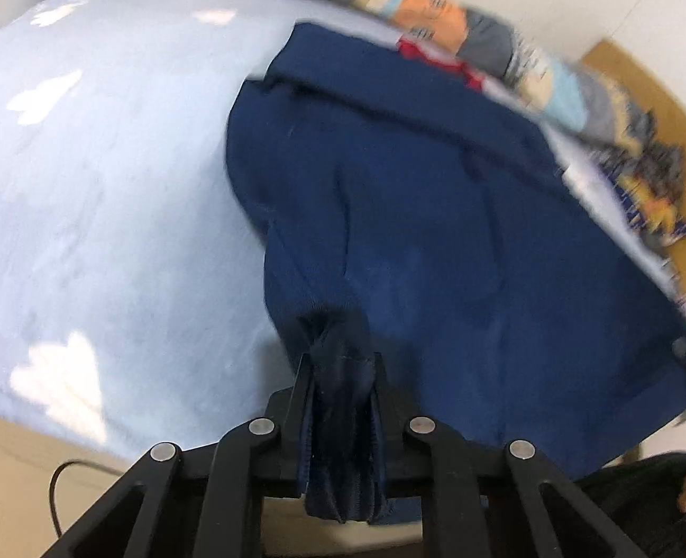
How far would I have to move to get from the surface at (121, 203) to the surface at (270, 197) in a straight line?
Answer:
4.2 inches
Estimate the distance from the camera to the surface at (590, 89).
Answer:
25.0 inches
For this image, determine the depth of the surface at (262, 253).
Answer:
8.0 inches
